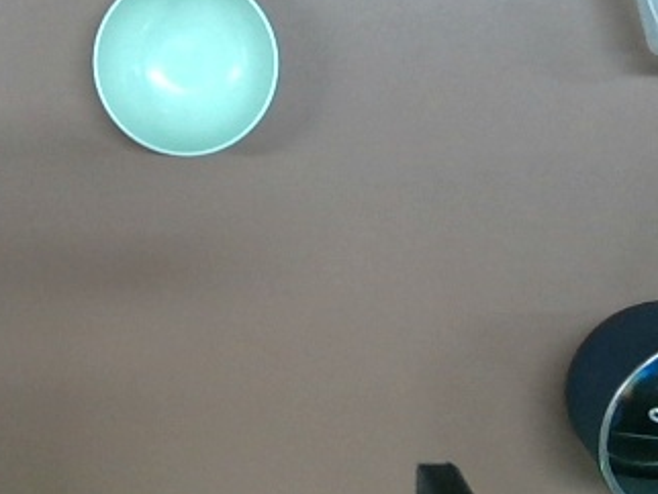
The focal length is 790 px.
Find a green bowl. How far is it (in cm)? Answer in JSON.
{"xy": [184, 54], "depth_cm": 61.7}
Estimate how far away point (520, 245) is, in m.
0.653
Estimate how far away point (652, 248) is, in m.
0.649
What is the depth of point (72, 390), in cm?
69.6
